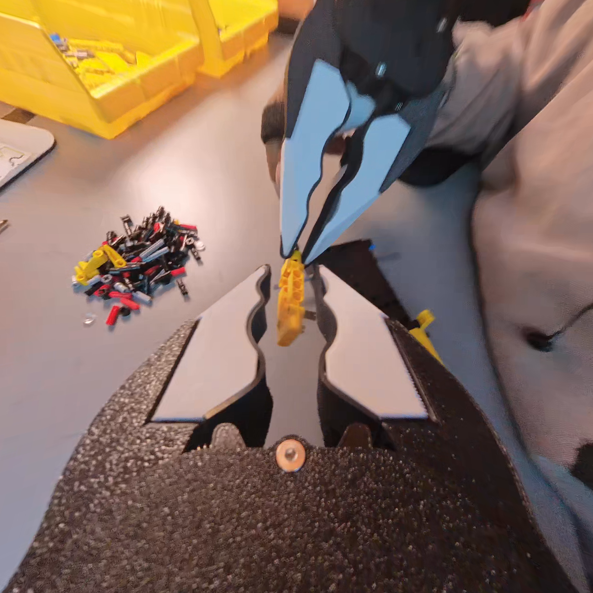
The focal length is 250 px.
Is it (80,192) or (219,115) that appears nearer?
(80,192)

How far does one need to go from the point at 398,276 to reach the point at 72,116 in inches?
16.17

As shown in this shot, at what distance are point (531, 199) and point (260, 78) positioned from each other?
1.438ft

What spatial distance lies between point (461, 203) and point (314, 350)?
269mm

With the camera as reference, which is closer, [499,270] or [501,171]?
[499,270]

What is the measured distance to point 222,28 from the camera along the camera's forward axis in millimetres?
497

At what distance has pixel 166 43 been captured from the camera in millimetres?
367

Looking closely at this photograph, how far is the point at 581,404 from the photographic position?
0.495 feet

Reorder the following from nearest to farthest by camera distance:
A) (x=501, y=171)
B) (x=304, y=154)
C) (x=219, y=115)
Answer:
(x=304, y=154) < (x=501, y=171) < (x=219, y=115)

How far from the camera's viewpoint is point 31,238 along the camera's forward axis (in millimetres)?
232

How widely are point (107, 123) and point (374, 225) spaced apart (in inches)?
12.71

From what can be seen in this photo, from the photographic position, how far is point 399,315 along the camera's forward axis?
199 millimetres

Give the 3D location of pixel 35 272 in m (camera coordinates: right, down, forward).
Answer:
(-0.222, -0.020, 0.217)

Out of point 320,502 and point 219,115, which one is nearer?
point 320,502

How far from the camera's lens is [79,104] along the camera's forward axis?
27.3 centimetres

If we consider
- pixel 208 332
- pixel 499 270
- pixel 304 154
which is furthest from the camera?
pixel 499 270

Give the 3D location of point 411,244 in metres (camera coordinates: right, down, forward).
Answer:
(0.123, -0.056, 0.270)

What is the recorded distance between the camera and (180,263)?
0.231 m

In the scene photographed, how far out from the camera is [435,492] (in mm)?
47

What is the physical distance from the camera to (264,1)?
45.2 cm

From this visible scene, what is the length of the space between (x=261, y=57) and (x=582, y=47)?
454mm

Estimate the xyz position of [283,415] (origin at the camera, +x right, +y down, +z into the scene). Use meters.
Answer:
(-0.009, 0.085, 0.180)

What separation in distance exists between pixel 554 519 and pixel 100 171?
19.37 inches
